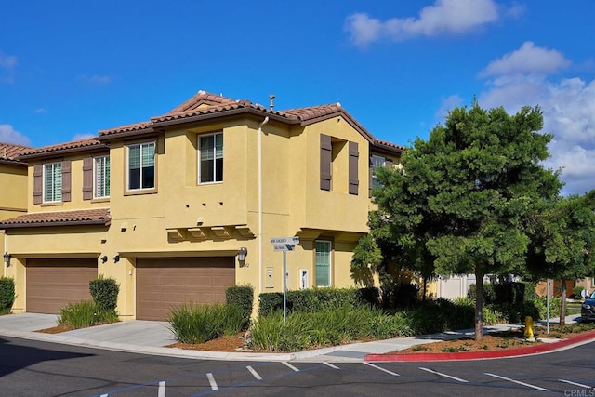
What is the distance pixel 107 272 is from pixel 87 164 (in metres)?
4.57

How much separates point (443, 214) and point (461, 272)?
5.49ft

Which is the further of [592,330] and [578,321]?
[578,321]

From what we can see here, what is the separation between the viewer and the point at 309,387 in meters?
11.9

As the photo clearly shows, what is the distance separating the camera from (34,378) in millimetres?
12703

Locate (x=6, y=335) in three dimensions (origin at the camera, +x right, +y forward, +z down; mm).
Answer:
(-9377, 21406, 4397)

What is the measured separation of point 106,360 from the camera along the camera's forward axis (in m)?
15.6

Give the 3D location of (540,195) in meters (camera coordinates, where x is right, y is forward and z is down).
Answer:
(6.82, 18.66, -0.08)

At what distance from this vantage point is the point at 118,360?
1572 centimetres

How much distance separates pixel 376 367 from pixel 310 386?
3.04m

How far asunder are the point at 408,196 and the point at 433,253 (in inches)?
70.2

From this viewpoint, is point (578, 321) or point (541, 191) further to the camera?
point (578, 321)

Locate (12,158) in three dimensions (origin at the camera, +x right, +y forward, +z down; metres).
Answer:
(-12.03, 28.09, -1.69)

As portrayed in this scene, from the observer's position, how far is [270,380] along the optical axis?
41.6 ft

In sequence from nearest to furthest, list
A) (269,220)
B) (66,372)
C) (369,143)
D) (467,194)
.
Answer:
(66,372) → (467,194) → (269,220) → (369,143)

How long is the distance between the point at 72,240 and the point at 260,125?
941cm

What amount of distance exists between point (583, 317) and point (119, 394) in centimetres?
2251

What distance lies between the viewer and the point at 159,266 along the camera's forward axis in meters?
23.4

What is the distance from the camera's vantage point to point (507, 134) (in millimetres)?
18047

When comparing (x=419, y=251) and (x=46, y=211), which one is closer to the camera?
(x=419, y=251)

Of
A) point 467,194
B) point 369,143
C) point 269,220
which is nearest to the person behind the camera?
point 467,194

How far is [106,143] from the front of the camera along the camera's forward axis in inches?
968

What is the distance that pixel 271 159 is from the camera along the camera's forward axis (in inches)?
838
